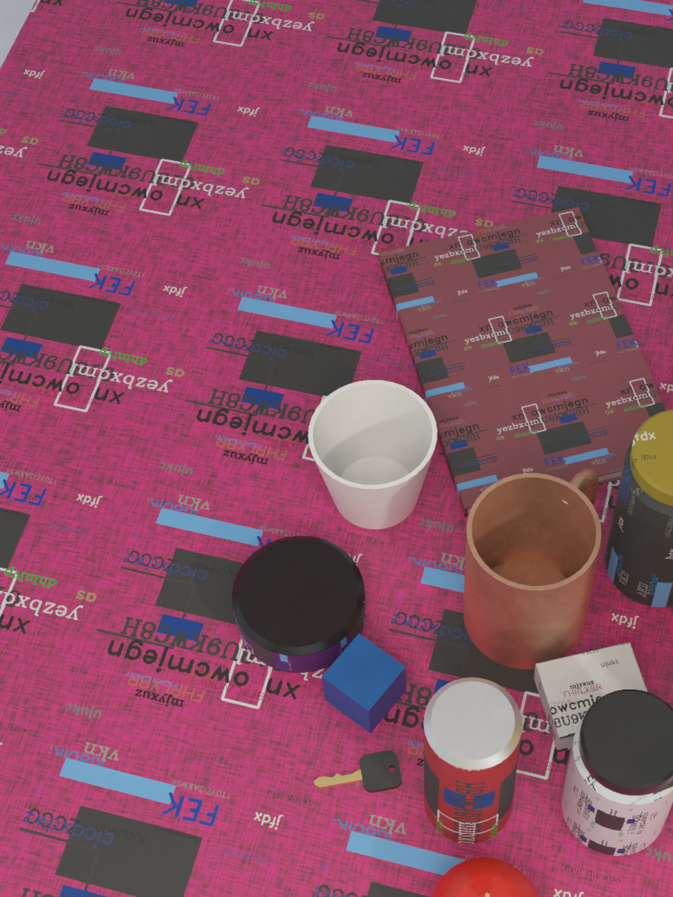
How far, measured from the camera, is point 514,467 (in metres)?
1.084

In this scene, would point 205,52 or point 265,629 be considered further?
point 205,52

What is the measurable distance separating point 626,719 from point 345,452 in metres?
0.300

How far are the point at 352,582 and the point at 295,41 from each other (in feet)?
1.711

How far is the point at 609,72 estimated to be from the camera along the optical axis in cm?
128.8

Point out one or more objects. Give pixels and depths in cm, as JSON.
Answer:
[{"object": "can", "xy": [299, 603], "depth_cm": 101.3}, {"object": "book", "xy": [520, 351], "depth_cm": 113.4}]

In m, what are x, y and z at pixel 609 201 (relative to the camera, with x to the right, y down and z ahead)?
(0.208, -0.188, 1.218)

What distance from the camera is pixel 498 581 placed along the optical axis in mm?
930

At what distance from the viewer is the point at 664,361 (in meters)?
1.138

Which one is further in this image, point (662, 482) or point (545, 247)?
point (545, 247)

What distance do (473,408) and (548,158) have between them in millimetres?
248

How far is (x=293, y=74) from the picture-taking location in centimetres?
130.4

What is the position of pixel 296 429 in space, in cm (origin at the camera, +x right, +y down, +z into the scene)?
(-2.8, -1.3, 112.3)

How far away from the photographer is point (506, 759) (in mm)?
854

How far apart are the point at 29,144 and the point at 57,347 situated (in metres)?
0.203

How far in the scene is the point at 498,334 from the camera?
1143mm

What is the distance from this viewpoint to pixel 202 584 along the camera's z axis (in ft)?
3.487

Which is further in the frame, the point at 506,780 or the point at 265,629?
the point at 265,629
